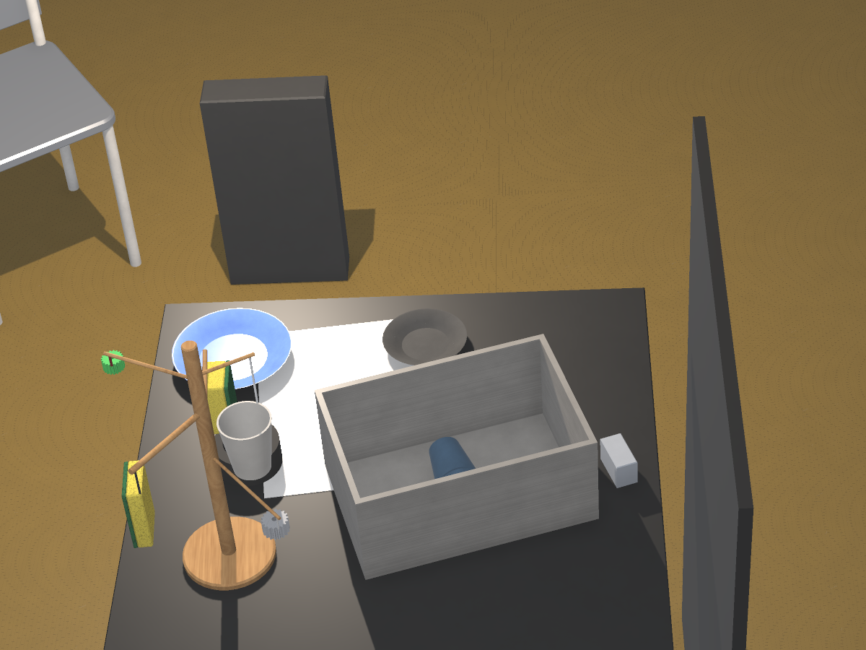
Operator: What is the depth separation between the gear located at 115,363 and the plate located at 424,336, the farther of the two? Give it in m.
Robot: 0.57
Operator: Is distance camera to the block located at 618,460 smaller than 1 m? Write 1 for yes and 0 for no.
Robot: 0
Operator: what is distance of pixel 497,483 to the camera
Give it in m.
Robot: 3.15
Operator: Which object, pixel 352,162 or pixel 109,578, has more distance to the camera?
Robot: pixel 352,162
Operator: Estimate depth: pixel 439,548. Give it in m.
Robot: 3.21
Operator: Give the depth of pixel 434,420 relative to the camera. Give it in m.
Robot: 3.39
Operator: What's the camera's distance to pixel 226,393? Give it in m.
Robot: 3.12
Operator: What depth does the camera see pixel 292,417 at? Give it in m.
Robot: 3.48
